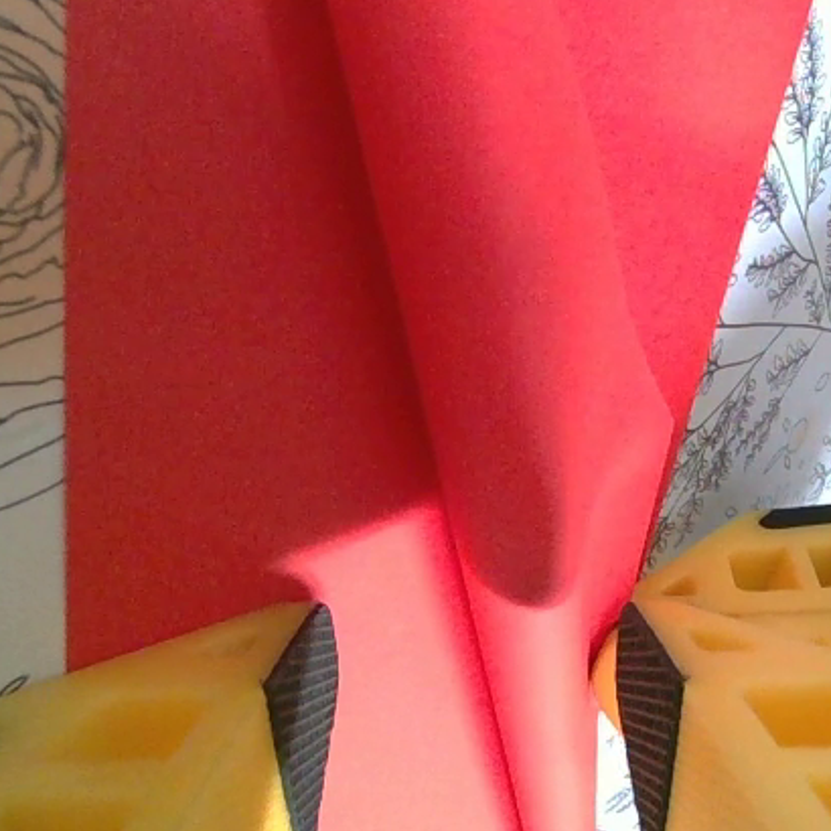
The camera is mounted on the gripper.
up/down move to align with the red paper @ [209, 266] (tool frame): Up: 4.8 cm
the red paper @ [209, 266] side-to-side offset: Left: 2.4 cm
